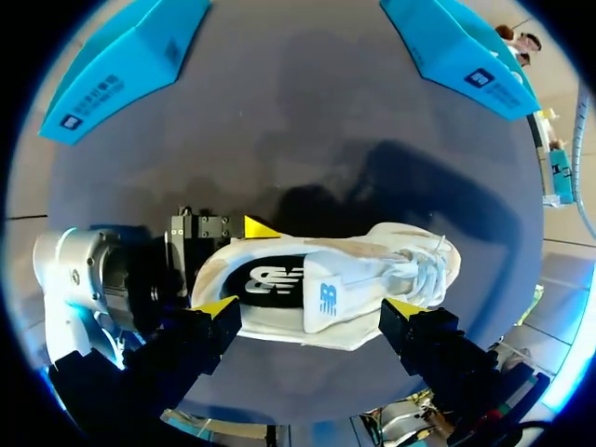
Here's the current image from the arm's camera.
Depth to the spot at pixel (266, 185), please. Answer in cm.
Approximately 21.3 cm.
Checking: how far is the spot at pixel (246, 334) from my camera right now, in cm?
Approximately 13.6 cm.
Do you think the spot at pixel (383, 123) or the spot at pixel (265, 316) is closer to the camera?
The spot at pixel (265, 316).
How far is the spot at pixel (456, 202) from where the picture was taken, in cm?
Approximately 24.5 cm.
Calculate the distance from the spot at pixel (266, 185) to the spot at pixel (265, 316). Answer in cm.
Approximately 13.8 cm.
